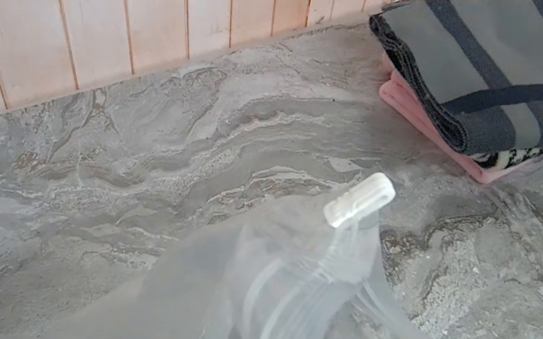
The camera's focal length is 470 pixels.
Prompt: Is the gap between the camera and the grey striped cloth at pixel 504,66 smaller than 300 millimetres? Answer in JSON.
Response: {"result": false}

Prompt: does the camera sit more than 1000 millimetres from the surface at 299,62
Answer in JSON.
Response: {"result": false}

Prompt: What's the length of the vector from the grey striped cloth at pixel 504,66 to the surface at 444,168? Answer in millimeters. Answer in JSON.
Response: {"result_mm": 118}

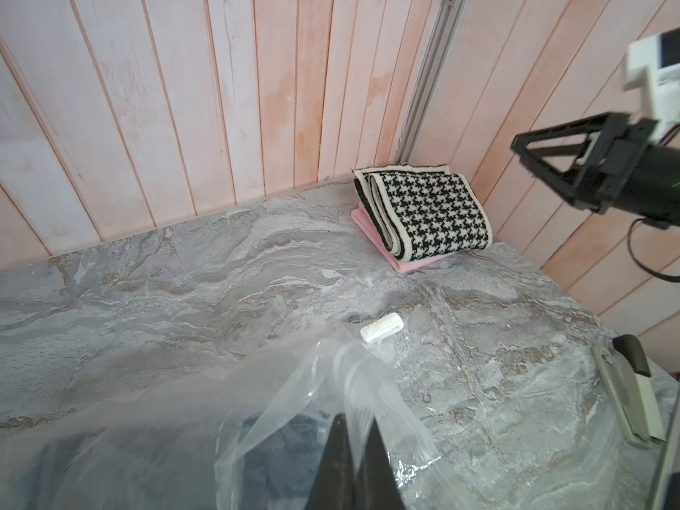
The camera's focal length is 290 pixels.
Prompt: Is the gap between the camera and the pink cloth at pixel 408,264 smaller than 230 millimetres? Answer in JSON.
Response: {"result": false}

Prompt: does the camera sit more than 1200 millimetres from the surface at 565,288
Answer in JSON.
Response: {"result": false}

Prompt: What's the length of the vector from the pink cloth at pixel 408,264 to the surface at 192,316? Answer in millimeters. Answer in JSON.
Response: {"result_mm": 347}

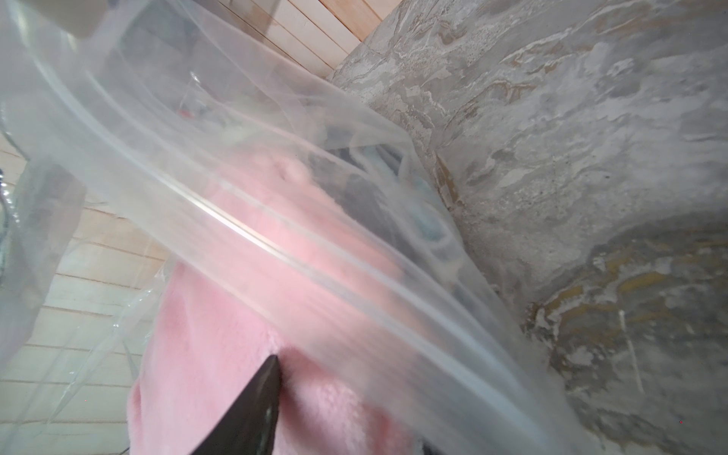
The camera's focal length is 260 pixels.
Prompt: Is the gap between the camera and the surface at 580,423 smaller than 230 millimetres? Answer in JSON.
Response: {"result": true}

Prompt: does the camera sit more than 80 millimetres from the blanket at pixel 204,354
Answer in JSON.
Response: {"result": true}

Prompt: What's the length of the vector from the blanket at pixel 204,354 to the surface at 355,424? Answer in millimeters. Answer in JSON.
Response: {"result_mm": 85}

